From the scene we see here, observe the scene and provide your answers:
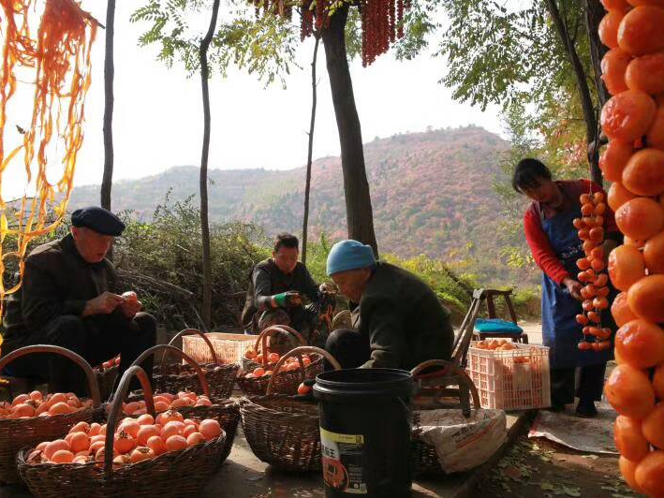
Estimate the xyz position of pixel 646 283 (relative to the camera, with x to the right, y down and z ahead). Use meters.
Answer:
(0.90, 0.10, 1.73)

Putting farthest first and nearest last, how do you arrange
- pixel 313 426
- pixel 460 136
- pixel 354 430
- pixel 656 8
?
pixel 460 136, pixel 313 426, pixel 354 430, pixel 656 8

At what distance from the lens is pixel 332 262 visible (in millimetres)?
3531

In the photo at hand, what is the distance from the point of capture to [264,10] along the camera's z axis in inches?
309

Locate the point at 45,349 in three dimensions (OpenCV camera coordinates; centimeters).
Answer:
(-145, 51, 296)

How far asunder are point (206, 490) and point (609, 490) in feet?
7.15

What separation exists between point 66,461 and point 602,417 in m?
3.82

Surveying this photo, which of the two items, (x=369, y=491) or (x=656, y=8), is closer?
(x=656, y=8)

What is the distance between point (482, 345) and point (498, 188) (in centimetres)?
2122

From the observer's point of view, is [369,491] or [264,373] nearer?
[369,491]

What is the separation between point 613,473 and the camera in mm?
3552

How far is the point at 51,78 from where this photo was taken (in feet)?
6.35

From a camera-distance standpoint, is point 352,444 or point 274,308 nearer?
point 352,444

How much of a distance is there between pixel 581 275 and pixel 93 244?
3299 millimetres

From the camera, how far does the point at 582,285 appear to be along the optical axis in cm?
432

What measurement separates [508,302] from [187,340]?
11.9 feet

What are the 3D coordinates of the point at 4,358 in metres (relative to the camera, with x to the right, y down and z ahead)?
(-1.60, 0.54, 2.87)

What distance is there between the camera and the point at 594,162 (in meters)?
5.29

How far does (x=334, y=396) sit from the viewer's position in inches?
95.2

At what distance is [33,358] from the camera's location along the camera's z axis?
361cm

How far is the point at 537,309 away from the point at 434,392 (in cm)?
1152

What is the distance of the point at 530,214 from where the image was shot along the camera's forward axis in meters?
4.64

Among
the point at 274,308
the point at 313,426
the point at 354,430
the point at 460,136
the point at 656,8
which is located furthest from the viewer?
the point at 460,136
